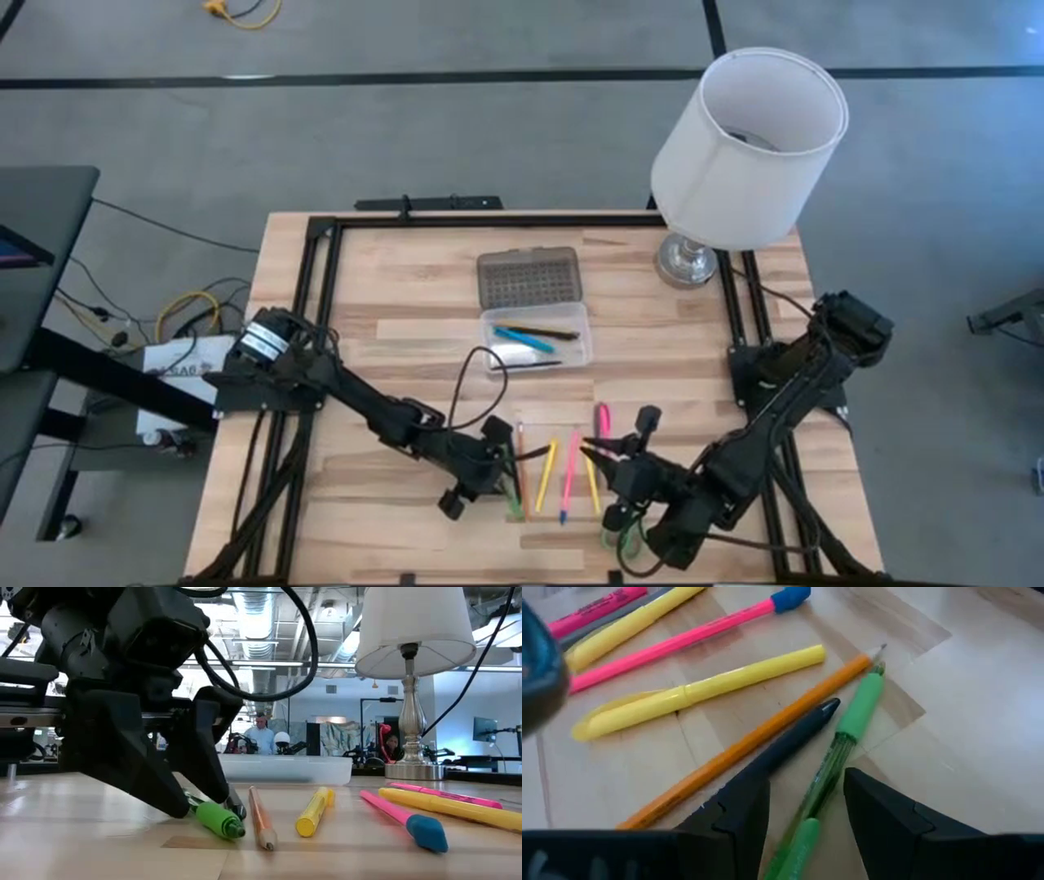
<question>Between point (867, 779) and the orange pencil at (759, 737), which is at greater depth?
Options: the orange pencil at (759, 737) | point (867, 779)</question>
<answer>the orange pencil at (759, 737)</answer>
<question>What's the camera depth reading for the green pen at (836, 751)?
Options: 11.6 centimeters | 7.5 centimeters</question>
<answer>11.6 centimeters</answer>
<question>what's the gap in depth from point (831, 866) to point (619, 699)
Options: 4.6 centimeters | 24.0 centimeters | 13.8 centimeters | 7.9 centimeters</question>
<answer>4.6 centimeters</answer>
<question>Please tell me the depth of point (754, 757) as seen from the camera.
Options: 12.4 centimeters | 40.6 centimeters | 22.4 centimeters</question>
<answer>12.4 centimeters</answer>
<question>Is point (733, 782) nearer to the camera than point (594, 620), or the other way round?
Options: point (733, 782) | point (594, 620)</question>
<answer>point (733, 782)</answer>
<question>Can you tell how far point (806, 723) is from the camera?
Options: 6.2 centimeters | 3.2 centimeters | 12.1 centimeters</question>
<answer>12.1 centimeters</answer>
